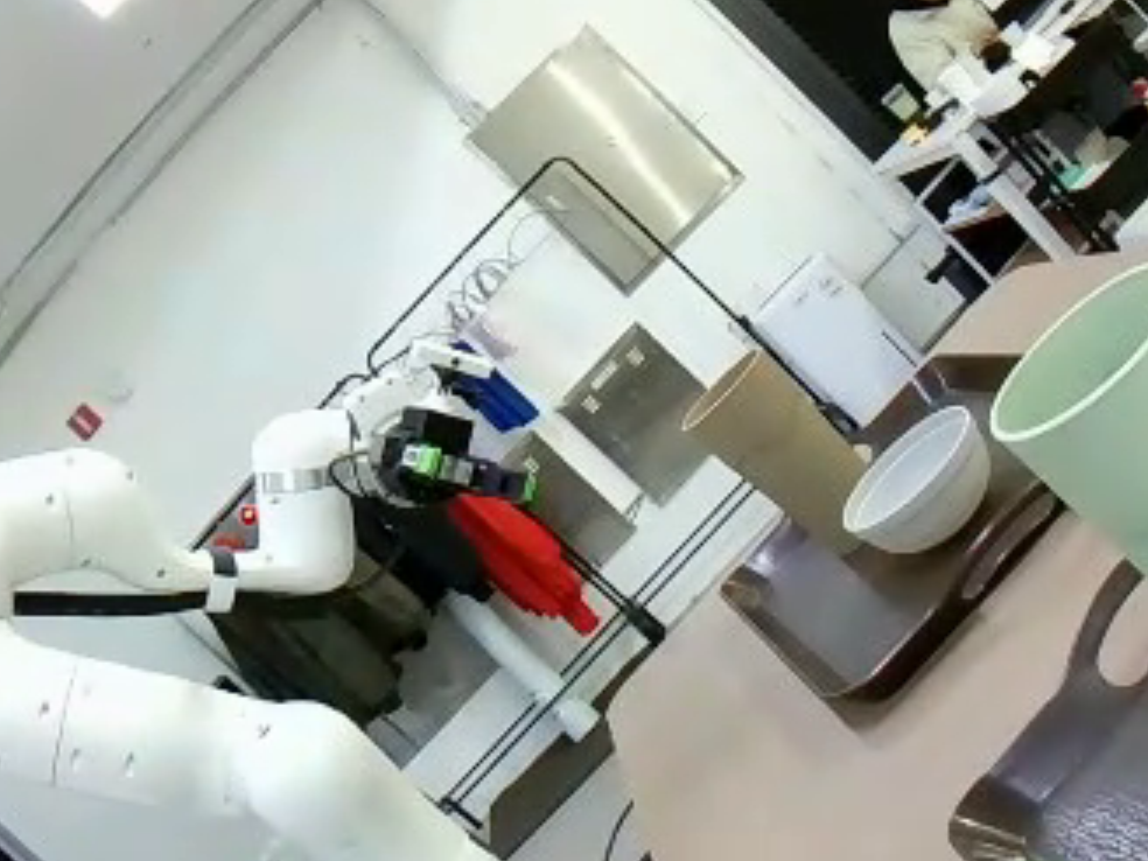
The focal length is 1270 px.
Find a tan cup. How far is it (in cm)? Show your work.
Location: (754, 418)
Edge pixels: (760, 489), (821, 416)
Apparent size = √((821 - 760)² + (489 - 416)²) = 95 px
Physical size ≈ 7.0 cm
Distance from the camera = focal length × physical size / apparent size = 1270 × 7.0 / 95 = 93.6 cm
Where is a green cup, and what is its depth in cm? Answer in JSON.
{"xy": [1135, 407], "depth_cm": 37.0}
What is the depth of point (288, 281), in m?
4.360
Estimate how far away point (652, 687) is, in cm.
111.7
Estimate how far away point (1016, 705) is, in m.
0.610
